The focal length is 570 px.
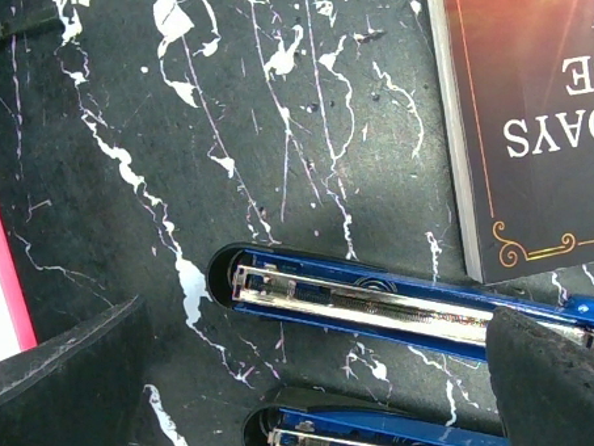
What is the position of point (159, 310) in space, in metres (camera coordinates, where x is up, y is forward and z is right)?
(-0.037, 0.239, -0.057)

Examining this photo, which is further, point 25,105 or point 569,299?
point 25,105

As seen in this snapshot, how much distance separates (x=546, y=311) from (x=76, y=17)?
0.22 metres

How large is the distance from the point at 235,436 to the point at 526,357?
0.510 ft

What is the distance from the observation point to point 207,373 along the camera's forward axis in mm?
238

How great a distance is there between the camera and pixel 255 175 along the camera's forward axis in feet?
0.76

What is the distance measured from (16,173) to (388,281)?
16.2 centimetres

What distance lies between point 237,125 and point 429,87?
3.04 inches

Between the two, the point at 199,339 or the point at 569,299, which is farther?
the point at 199,339

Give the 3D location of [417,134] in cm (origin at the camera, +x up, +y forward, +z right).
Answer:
(3.5, 22.3, 4.8)

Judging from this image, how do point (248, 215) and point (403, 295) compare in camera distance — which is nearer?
point (403, 295)

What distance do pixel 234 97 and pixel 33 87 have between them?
0.278ft

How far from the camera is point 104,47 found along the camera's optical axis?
0.24 meters

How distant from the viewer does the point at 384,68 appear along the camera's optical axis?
8.80 inches

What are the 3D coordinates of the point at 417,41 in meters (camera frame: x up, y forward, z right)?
(0.071, 0.221, 0.047)

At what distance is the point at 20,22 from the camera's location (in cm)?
23.7

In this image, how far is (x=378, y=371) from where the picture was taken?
0.23 meters

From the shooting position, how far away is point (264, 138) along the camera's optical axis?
231mm

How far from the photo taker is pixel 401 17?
0.728 feet

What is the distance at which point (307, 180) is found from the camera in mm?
229

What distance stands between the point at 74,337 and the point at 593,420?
0.10 meters
